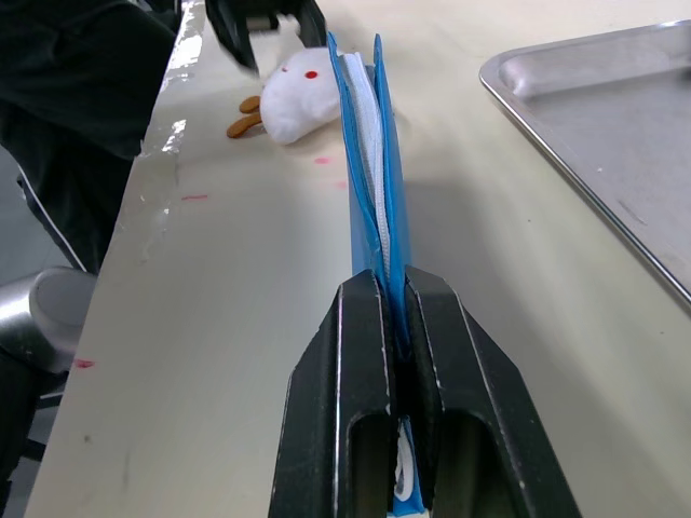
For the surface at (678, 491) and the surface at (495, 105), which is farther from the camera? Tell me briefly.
The more distant is the surface at (495, 105).

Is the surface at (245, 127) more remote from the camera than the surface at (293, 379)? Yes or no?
yes

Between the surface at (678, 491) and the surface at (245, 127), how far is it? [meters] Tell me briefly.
The distance is about 0.283 meters.

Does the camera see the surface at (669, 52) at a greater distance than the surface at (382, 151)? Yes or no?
yes

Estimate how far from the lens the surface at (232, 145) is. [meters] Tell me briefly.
The camera is 0.283 meters from the surface at (232, 145).

